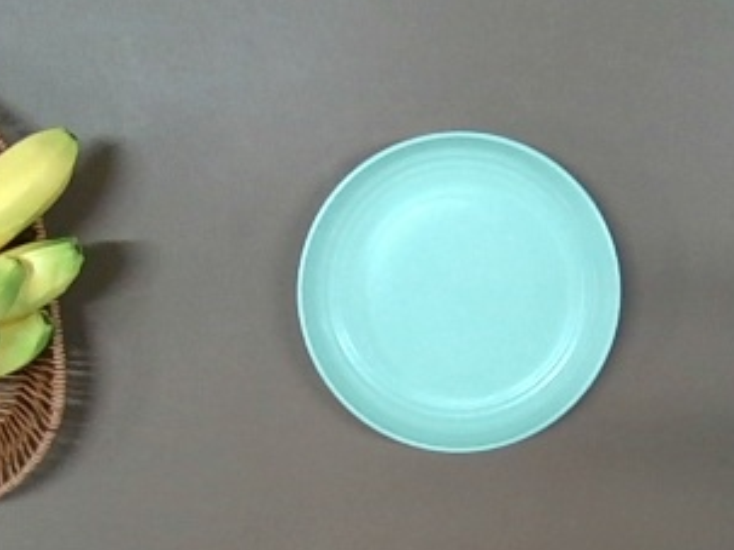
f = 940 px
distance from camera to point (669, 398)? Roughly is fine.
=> Approximately 60 cm
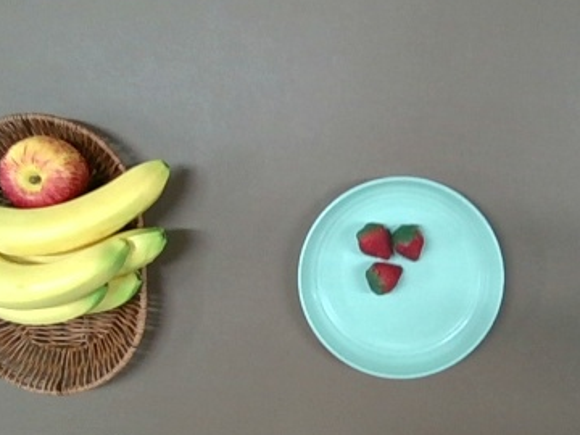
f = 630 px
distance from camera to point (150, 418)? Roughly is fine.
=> Approximately 68 cm
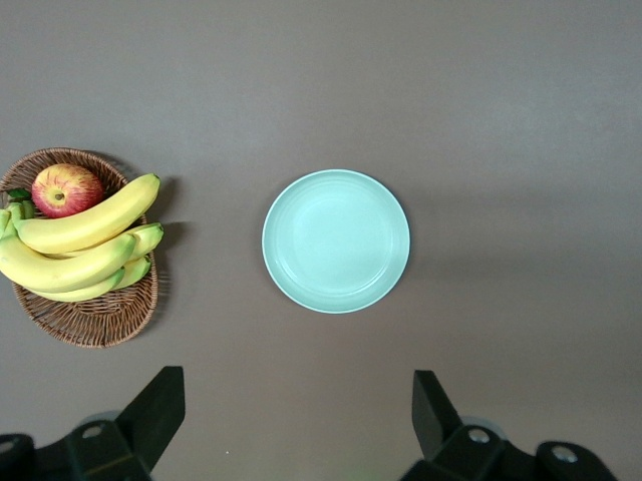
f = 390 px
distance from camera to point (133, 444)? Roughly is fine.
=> Approximately 11 cm
